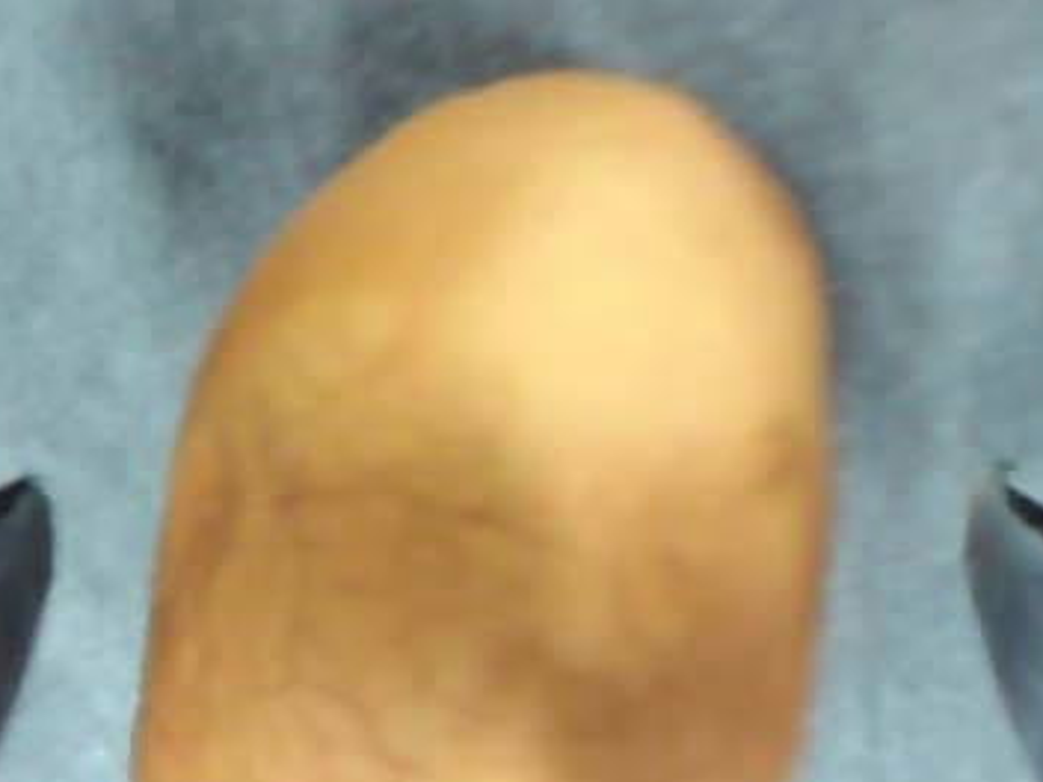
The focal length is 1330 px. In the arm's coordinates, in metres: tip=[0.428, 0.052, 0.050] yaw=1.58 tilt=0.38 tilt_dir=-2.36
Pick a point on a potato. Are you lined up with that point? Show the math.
Potato: at (493, 499)
Spot straight below the gripper: (541, 574)
Offset right in the picture ≈ 0.003 m
Offset up in the picture ≈ 0.015 m
Picture right, in the arm's axes = (cos(yaw), sin(yaw)) = (cos(1.58), sin(1.58)) = (-0.009, 1.000)
Picture up, in the arm's axes = (-sin(yaw), cos(yaw)) = (-1.000, -0.009)
Move = offset right × picture right + offset up × picture up = 0.003 × (-0.009, 1.000) + 0.015 × (-1.000, -0.009) = (-0.015, 0.003) m
Target = tip + move = (0.428, 0.052) + (-0.015, 0.003) = (0.413, 0.055) m
Length of the move = √((-0.015)² + 0.003²) = 0.015 m
Lined up (within 0.02 m)? 0.015 < 0.02, so yes
